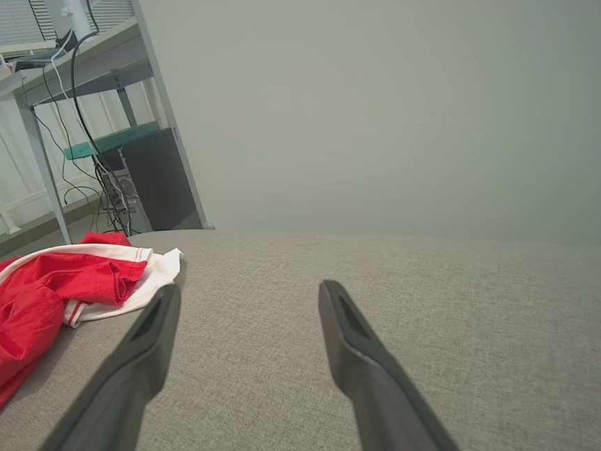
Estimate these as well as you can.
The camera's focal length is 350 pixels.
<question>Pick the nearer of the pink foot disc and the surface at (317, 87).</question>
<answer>pink foot disc not found</answer>
<question>So how far away from us is the surface at (460, 107) in this picture (metres)?</question>
<answer>0.577 m</answer>
<question>Depth comparison between the desk and the surface at (432, 319): which is farther?</question>
<answer>the desk</answer>
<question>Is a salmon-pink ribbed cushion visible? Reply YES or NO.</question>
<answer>NO</answer>
